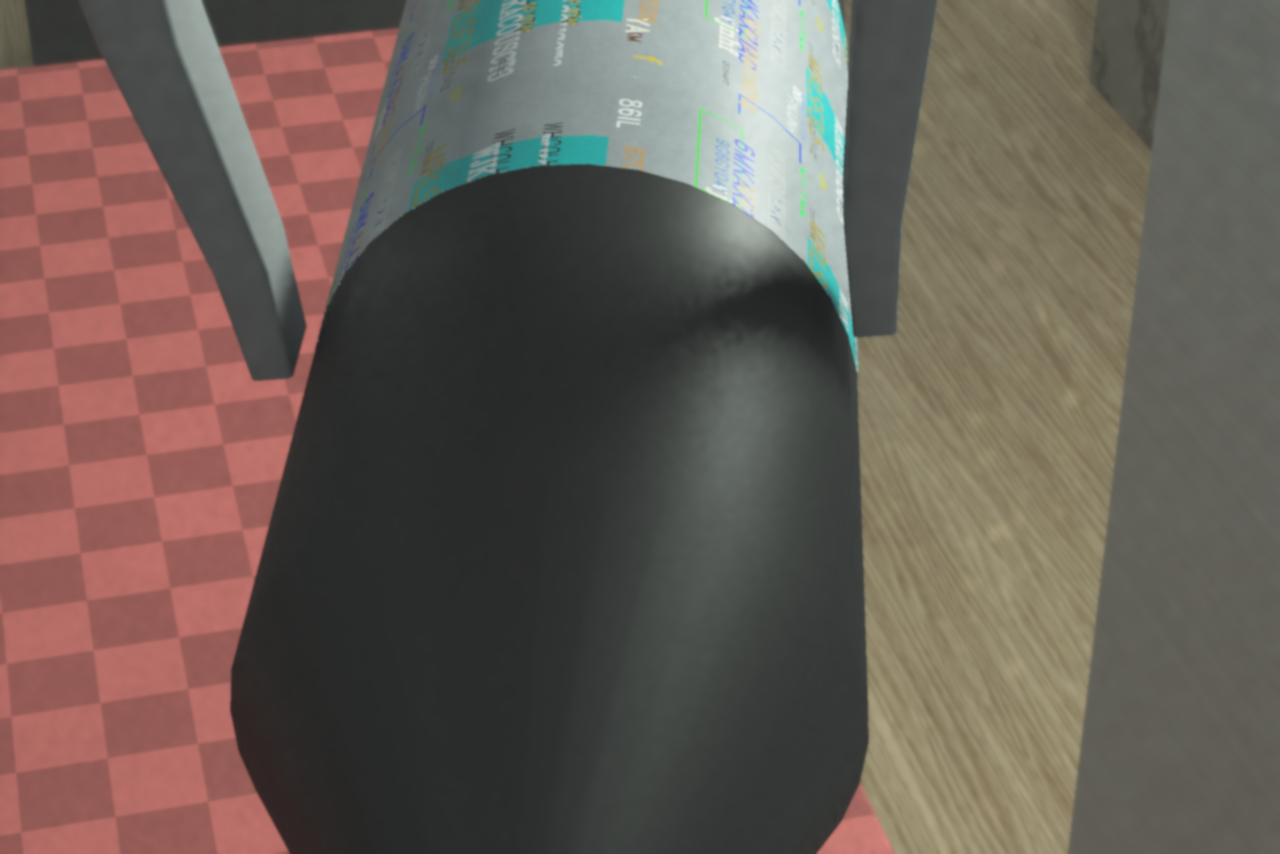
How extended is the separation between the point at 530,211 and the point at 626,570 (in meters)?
0.077

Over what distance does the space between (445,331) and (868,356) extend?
2031mm

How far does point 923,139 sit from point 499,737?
97.21 inches

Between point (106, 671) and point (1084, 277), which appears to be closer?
point (106, 671)

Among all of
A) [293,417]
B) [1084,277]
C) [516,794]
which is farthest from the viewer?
[1084,277]

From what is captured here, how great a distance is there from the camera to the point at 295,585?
13.50 inches

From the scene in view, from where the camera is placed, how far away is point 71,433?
87.5 centimetres

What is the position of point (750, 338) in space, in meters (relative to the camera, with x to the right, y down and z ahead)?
(0.016, -0.013, 0.375)

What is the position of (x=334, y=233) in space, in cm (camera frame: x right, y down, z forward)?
(-11.5, -7.3, 99.0)

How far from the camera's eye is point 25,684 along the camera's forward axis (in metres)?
0.764

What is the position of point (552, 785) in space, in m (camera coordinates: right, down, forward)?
(-0.011, 0.043, 0.316)

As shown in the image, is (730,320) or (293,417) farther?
(293,417)

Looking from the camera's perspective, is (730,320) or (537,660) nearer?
(537,660)

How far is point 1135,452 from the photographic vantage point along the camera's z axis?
1.365 meters

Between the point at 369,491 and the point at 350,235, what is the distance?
93 millimetres

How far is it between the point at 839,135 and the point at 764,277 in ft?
0.258

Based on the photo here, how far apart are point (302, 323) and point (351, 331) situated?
3.8 centimetres

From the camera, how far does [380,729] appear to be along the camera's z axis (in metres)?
0.326

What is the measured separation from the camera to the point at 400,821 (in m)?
0.319

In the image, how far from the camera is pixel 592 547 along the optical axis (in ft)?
1.084

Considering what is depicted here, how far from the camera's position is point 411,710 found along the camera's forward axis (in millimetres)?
324

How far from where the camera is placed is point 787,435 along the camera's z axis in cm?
36.4

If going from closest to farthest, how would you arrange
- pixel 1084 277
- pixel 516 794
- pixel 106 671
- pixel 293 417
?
pixel 516 794 → pixel 106 671 → pixel 293 417 → pixel 1084 277
